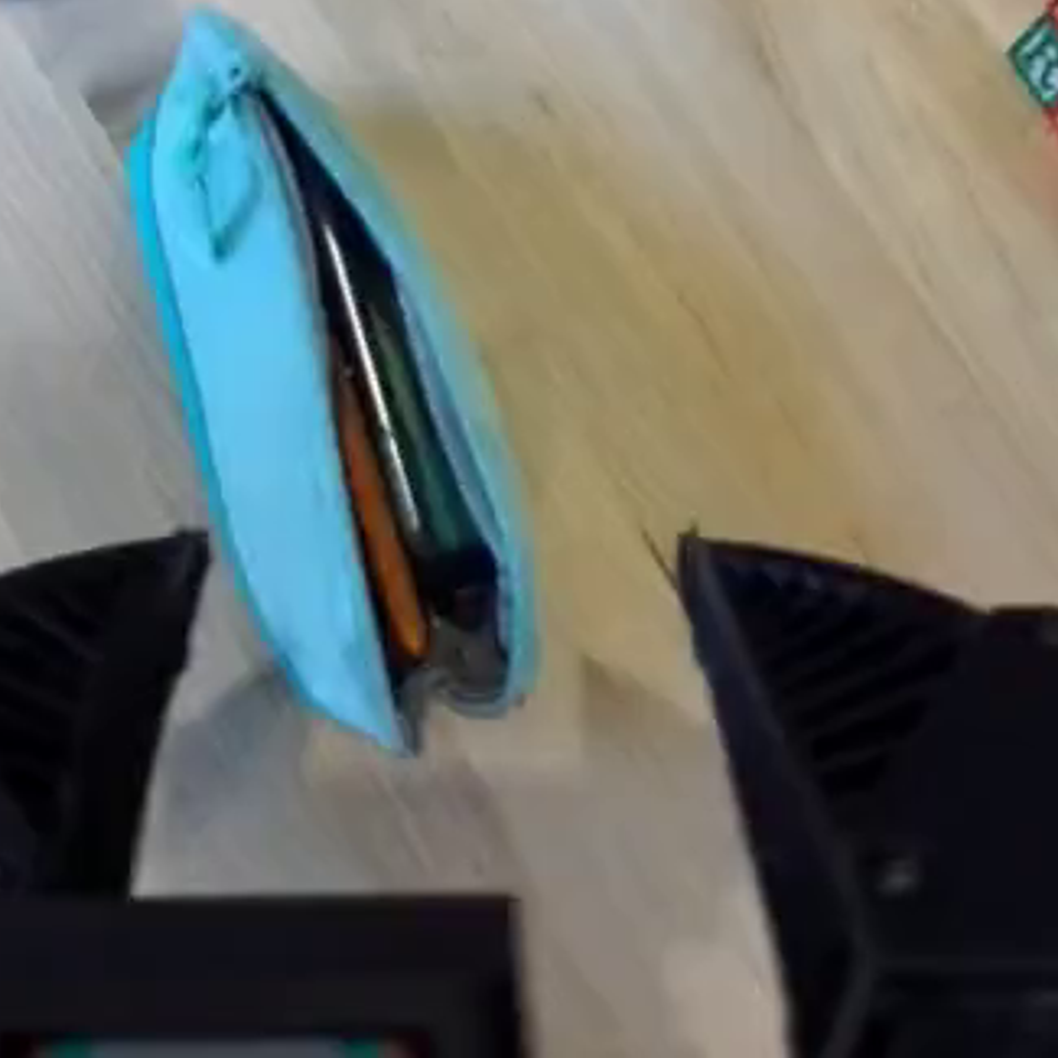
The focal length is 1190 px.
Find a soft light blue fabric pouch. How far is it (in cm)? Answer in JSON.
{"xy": [209, 183], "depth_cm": 34.5}
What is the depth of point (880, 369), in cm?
43.3
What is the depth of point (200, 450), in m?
0.396
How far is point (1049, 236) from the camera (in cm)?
45.2
